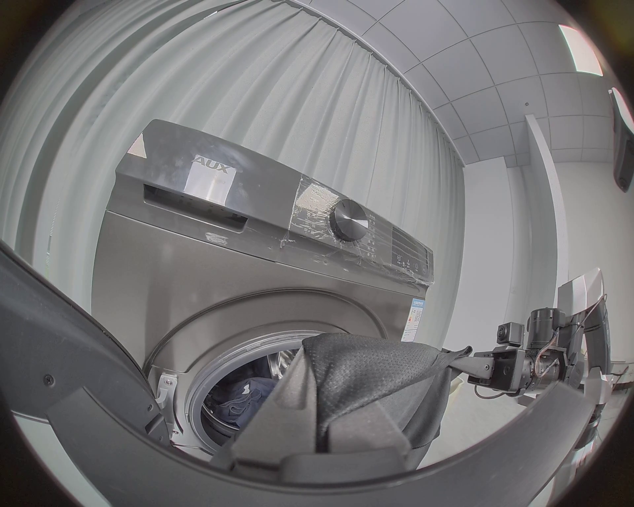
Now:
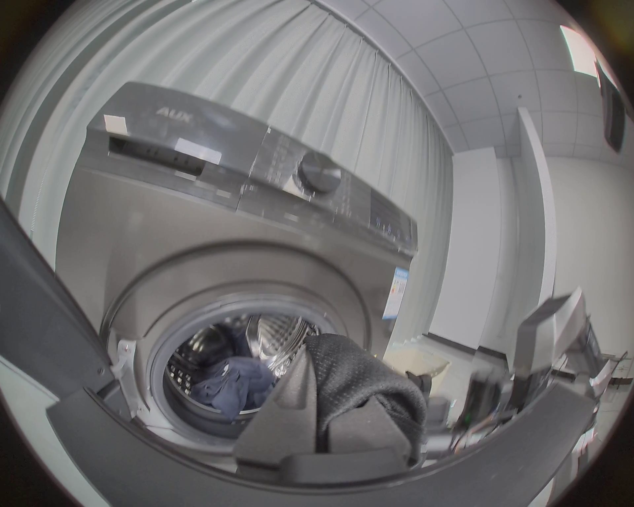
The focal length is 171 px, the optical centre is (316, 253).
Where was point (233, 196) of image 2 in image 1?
[273, 249]
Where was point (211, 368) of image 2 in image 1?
[231, 387]
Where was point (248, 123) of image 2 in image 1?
[282, 171]
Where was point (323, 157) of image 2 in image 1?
[352, 204]
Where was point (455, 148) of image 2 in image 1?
[465, 159]
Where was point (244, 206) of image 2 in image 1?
[283, 258]
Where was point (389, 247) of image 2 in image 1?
[408, 280]
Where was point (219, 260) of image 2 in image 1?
[258, 305]
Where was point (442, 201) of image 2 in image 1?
[454, 215]
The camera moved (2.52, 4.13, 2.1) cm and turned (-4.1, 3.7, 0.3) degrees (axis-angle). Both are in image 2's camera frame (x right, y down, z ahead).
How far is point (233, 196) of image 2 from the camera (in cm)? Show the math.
In image 1: (273, 249)
Lens distortion: too large to triangulate
Depth ≈ 16.3 cm
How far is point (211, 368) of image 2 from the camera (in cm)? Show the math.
In image 1: (231, 387)
Lens distortion: too large to triangulate
Depth ≈ 39.8 cm
